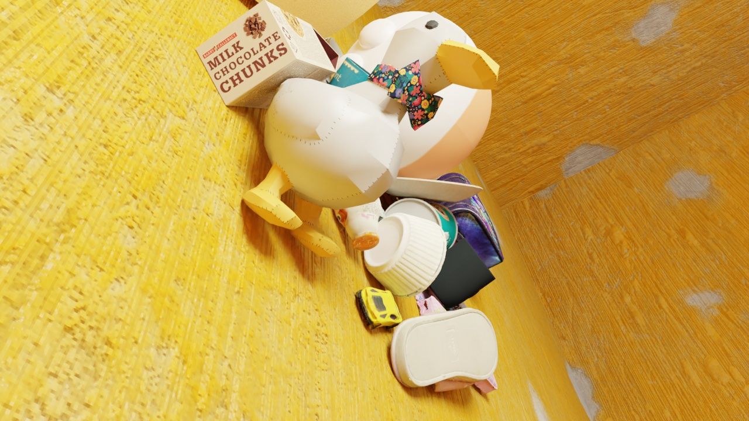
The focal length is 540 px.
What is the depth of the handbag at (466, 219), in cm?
120.3
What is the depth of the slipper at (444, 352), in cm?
74.9
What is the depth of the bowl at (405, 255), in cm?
72.6
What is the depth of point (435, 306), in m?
0.912
